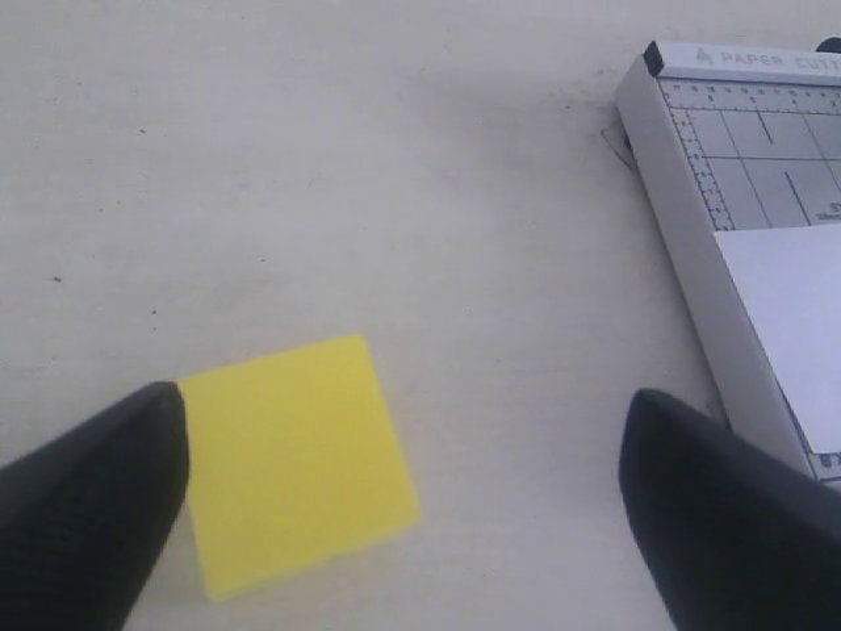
**Question:** Would a move to the left bring the gripper in line with the white paper at 783,268?
**Answer:** No

**Question:** how far forward along the gripper's axis is the grey cutter board at 733,125 relative to the finger tips
No need to be exact. Say it as you would aloud.
**Answer:** Two hundred twenty-three millimetres

**Question:** Relative to the TCP, is the grey cutter board at 733,125 off to the right?
**Answer:** Yes

